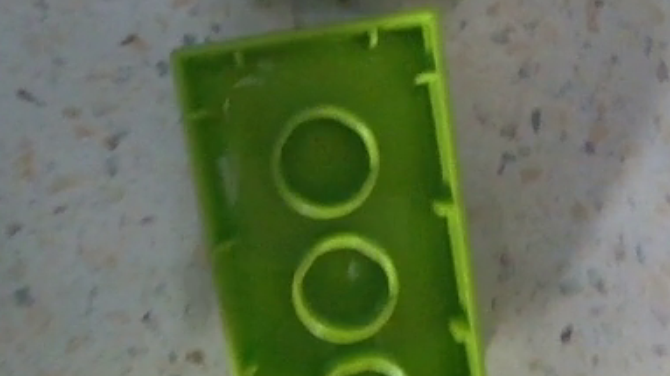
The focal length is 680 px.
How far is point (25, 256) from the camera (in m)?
0.095
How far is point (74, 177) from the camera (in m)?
0.094
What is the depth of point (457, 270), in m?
0.087
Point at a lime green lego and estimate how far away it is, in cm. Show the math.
Location: (319, 128)
Edge pixels: (220, 295), (467, 256)
Size in pixels = sqrt((467 - 220)**2 + (295 - 256)**2) = 250 px
True size ~ 3.1 cm
Depth = focal length * true size / size in pixels = 680 * 3.1 / 250 = 8.4 cm
